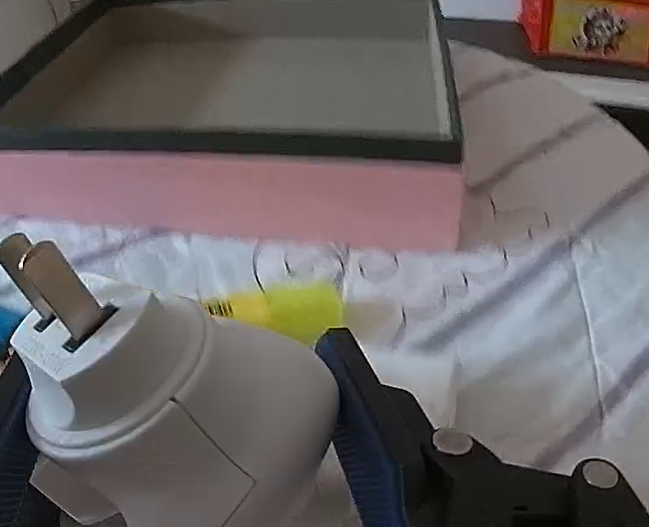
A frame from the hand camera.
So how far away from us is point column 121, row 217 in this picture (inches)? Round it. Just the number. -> 10
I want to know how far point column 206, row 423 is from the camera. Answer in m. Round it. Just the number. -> 0.08
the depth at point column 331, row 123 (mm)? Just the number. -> 317
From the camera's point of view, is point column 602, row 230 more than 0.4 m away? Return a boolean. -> false
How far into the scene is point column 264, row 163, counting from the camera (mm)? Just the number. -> 225
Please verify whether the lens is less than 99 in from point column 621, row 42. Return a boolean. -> true
